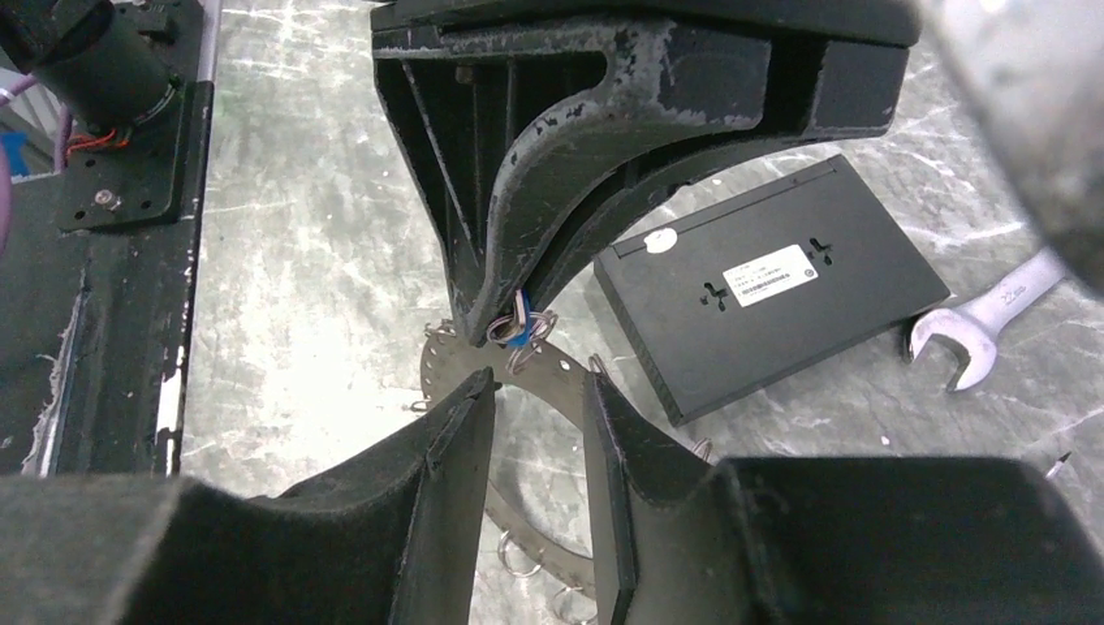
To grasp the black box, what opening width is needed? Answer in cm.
10.0 centimeters.
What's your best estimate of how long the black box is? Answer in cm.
15.9 centimeters.
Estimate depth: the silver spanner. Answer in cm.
29.9 centimeters.
